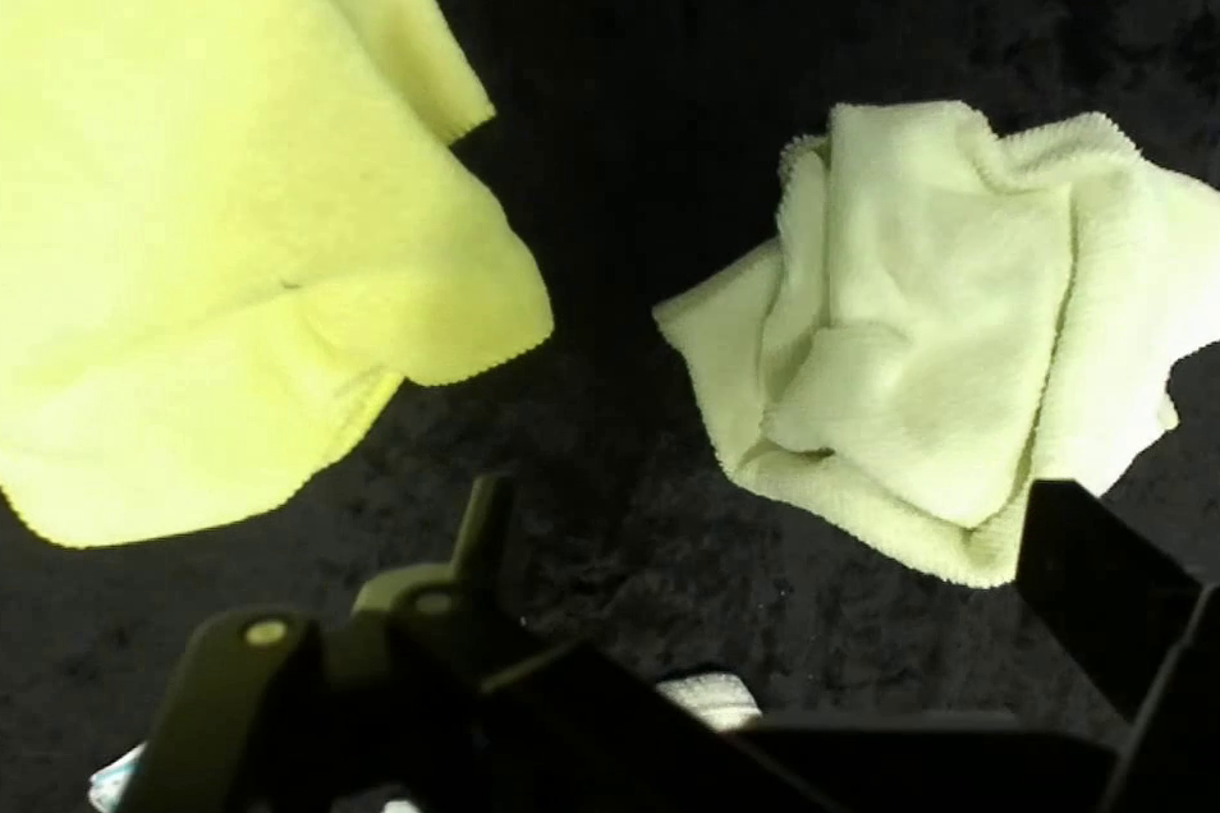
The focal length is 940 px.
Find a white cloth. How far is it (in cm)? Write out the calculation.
Location: (932, 348)
Opposite edges: (789, 502), (1121, 132)
Apparent size = √((1121 - 789)² + (502 - 132)²) = 497 px
Actual size ≈ 13.4 cm
Depth = focal length · actual size / apparent size = 940 · 13.4 / 497 = 25.3 cm
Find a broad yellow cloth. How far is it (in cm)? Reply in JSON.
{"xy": [142, 233], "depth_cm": 21.8}
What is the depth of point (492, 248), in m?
0.238
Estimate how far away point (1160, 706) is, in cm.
8.9
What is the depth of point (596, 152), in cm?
26.7
